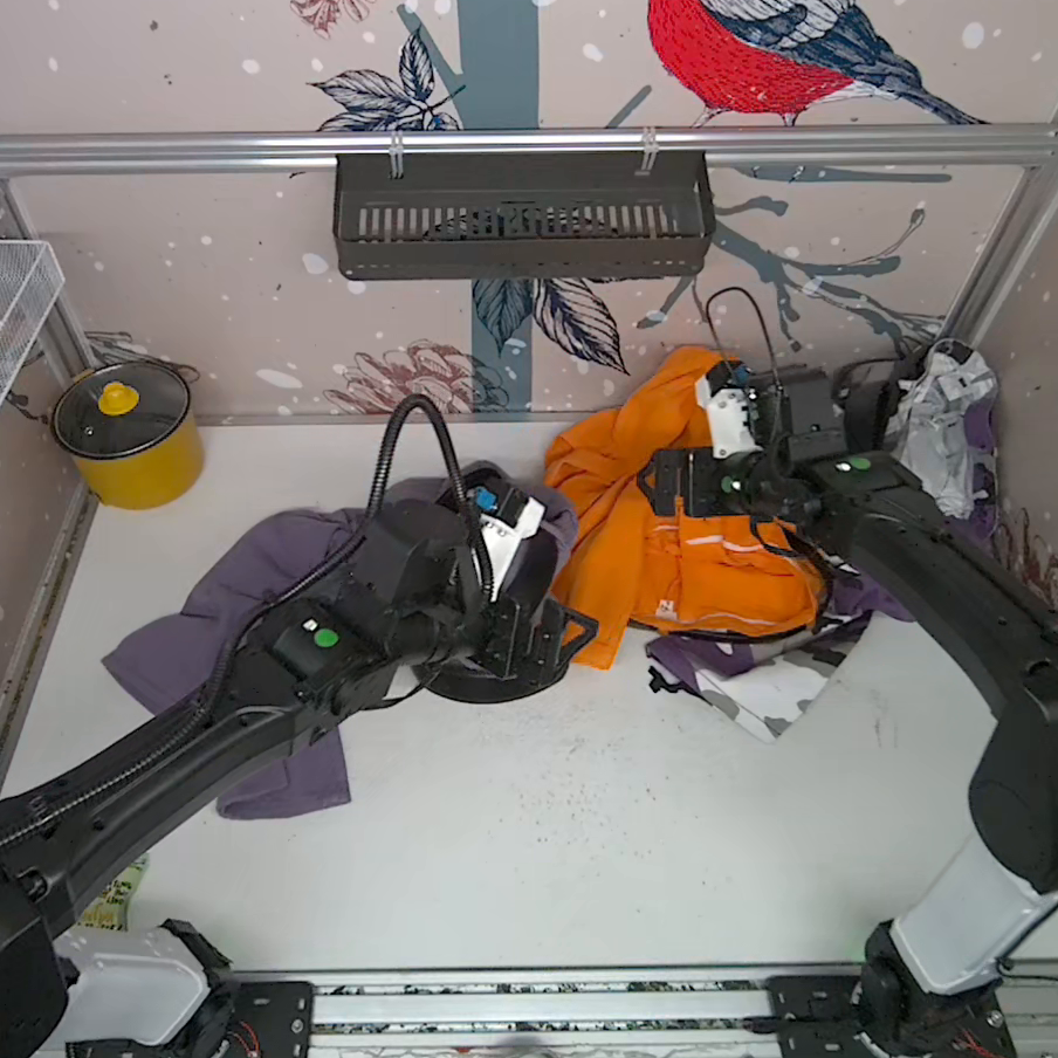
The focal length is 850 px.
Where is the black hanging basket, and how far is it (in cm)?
(405, 217), 108.2 cm
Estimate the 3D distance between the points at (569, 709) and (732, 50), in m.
0.73
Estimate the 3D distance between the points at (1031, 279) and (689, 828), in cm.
76.7
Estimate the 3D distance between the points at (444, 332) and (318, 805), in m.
0.63
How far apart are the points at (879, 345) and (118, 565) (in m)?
1.07
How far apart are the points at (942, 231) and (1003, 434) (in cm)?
26.5
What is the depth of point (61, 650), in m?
1.00
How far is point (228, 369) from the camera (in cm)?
122.4
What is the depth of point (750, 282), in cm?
111.7
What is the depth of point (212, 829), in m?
0.86
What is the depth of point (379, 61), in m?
0.91
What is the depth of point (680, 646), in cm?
98.9
